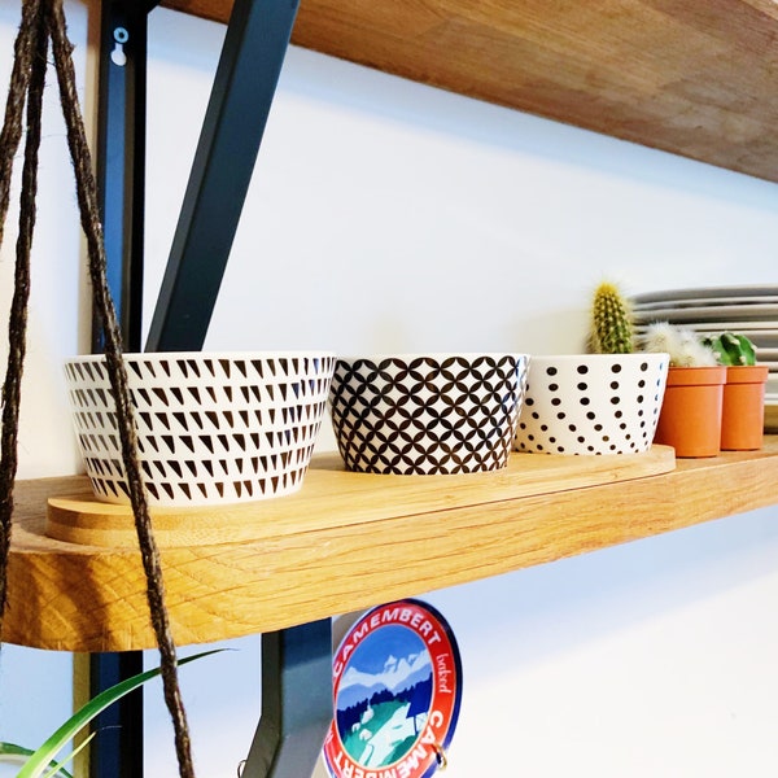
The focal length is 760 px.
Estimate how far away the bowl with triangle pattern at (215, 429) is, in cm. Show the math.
Endpoints: (71, 412), (325, 412)
Actual size ≈ 10.8 cm
Size in pixels = 325 - 71 = 254 px
Distance = focal length × actual size / size in pixels = 760 × 10.8 / 254 = 32.3 cm
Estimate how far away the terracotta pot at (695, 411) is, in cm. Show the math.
Endpoints: (690, 367), (690, 458)
Actual size ≈ 7.1 cm
Size in pixels = 458 - 367 = 91 px
Distance = focal length × actual size / size in pixels = 760 × 7.1 / 91 = 59.3 cm
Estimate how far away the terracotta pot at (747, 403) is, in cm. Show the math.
Endpoints: (746, 365), (740, 451)
Actual size ≈ 7.2 cm
Size in pixels = √((746 - 740)² + (451 - 365)²) = 86 px
Distance = focal length × actual size / size in pixels = 760 × 7.2 / 86 = 63.6 cm
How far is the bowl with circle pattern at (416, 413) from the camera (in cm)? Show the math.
Endpoints: (330, 415), (521, 411)
Actual size ≈ 10.4 cm
Size in pixels = √((521 - 330)² + (415 - 411)²) = 191 px
Distance = focal length × actual size / size in pixels = 760 × 10.4 / 191 = 41.4 cm
